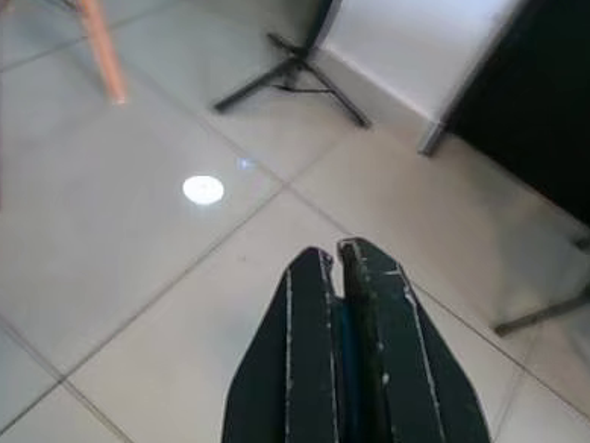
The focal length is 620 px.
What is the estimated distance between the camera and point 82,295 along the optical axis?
3.024 feet

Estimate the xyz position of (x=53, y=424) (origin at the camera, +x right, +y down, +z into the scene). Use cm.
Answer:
(-31.2, 26.1, 81.3)

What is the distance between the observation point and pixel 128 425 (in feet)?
2.747

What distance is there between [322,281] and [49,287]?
2.965ft

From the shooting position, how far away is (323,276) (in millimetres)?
91

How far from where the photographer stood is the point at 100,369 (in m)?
0.867

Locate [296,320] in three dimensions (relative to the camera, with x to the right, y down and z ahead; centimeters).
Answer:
(0.0, 1.3, 8.2)

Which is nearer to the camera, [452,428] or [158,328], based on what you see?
[452,428]

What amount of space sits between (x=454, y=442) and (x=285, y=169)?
117.4 cm

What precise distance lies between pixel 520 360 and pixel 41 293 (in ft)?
2.663

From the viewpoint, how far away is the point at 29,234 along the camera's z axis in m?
0.954

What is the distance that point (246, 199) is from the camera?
1.149 meters

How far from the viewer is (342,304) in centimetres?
8.9

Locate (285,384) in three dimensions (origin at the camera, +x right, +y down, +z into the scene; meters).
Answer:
(-0.001, 0.019, 0.074)

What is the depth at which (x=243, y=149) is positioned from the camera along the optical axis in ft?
4.038

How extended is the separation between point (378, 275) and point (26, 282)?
0.912m

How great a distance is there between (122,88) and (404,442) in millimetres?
1251

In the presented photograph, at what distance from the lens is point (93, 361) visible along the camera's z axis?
871mm
